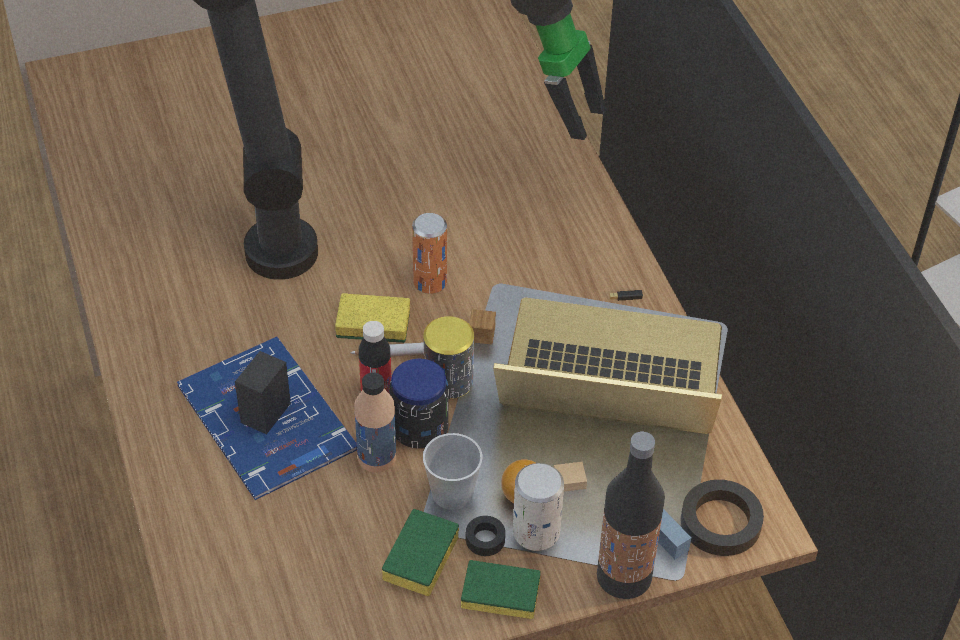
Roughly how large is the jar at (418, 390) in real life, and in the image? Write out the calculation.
True size ~ 13.0 cm
Opposite edges: (418, 359), (418, 447)
Apparent size = 447 - 359 = 88 px
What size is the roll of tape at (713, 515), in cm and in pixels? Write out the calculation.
True size ~ 11.1 cm
Opposite edges: (682, 509), (761, 525)
Apparent size = sqrt((761 - 682)**2 + (525 - 509)**2) = 81 px
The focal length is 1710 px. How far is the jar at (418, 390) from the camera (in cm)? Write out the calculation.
Distance = focal length * true size / apparent size = 1710 * 13.0 / 88 = 252.6 cm
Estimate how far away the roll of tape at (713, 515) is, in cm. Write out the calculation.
Distance = focal length * true size / apparent size = 1710 * 11.1 / 81 = 234.3 cm
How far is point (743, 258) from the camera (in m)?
3.076
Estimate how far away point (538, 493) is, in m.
2.280
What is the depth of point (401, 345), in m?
2.589
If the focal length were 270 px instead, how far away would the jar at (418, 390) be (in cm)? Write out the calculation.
Distance = focal length * true size / apparent size = 270 * 13.0 / 88 = 39.9 cm
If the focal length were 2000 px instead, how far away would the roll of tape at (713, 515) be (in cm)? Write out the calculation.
Distance = focal length * true size / apparent size = 2000 * 11.1 / 81 = 274.1 cm
